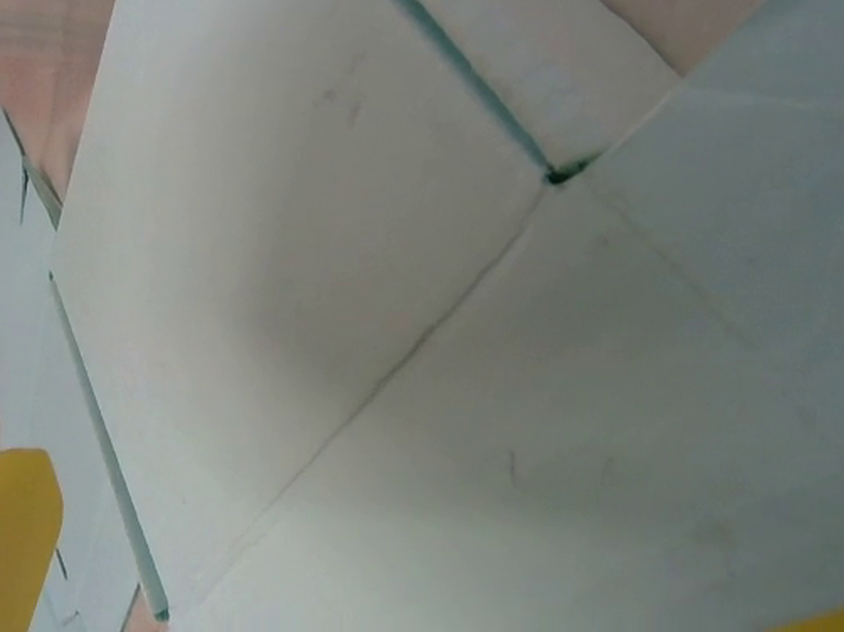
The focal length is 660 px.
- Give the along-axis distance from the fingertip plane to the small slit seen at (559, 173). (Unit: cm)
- approx. 0.7 cm
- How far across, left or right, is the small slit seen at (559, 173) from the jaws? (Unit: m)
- 0.024 m to the right
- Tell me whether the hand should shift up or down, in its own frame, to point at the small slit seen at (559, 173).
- up
